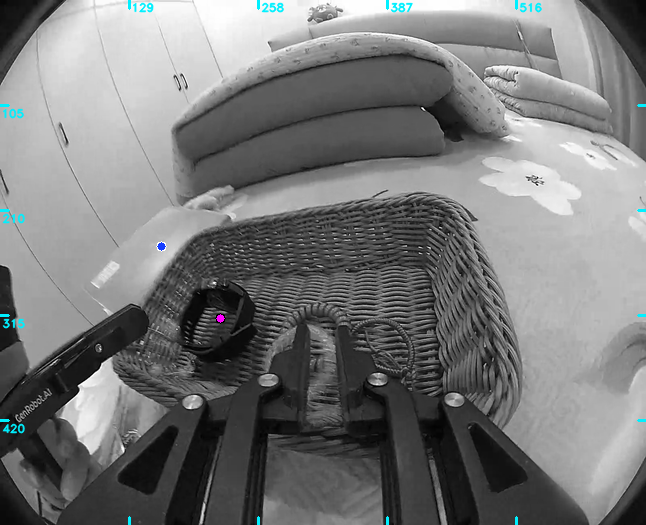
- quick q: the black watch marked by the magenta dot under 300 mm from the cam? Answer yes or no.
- Yes.
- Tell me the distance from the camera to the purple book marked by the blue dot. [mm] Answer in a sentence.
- The range from the camera to the purple book marked by the blue dot is 353 mm.
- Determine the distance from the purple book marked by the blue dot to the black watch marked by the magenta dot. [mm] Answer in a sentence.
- The actual distance between the purple book marked by the blue dot and the black watch marked by the magenta dot is close to 241 mm.
